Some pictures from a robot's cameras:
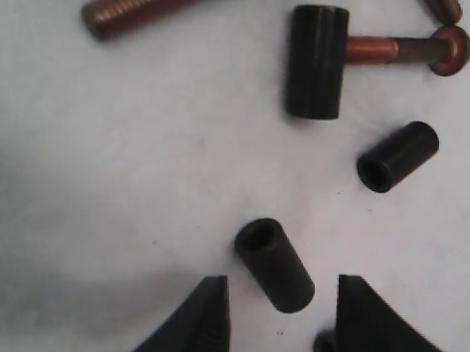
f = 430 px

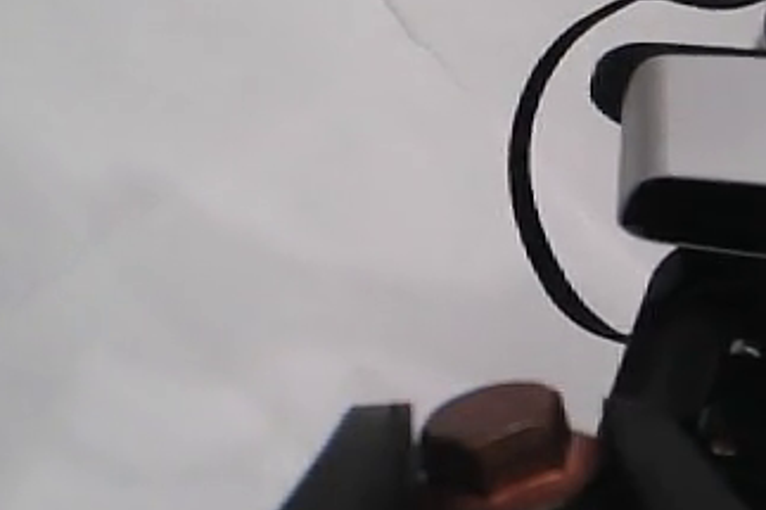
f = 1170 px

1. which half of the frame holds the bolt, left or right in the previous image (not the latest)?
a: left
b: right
b
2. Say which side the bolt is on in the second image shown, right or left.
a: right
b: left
a
